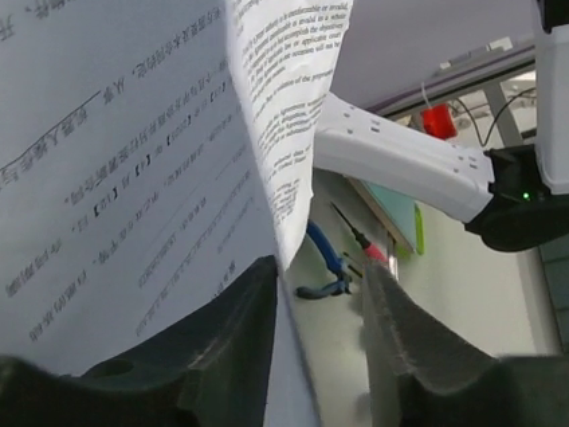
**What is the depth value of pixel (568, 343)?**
77.1 inches from the camera.

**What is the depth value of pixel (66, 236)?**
5.4 inches from the camera.

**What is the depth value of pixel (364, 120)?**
18.7 inches from the camera.

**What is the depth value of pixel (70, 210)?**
5.4 inches from the camera.

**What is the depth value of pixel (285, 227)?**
10.3 inches from the camera.

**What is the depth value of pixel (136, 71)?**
5.6 inches from the camera.

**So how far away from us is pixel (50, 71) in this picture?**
4.7 inches or so.

